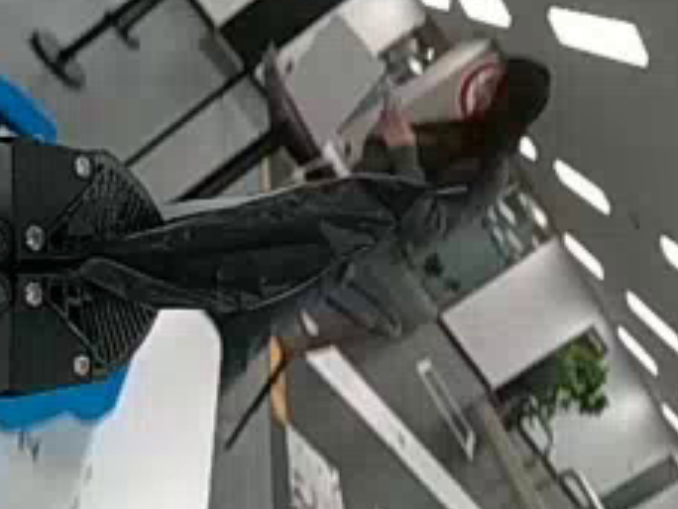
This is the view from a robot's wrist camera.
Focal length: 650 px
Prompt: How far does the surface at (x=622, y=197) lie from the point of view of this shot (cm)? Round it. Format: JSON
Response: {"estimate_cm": 563}

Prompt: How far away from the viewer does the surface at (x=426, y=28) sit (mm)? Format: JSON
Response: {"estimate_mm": 7838}

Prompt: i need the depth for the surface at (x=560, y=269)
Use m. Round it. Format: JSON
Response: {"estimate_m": 8.48}

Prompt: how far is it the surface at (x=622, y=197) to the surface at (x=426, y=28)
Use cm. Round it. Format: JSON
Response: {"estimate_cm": 347}

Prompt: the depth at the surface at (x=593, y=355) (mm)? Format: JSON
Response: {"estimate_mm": 8305}

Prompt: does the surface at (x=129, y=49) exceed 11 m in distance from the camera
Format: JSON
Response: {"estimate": false}

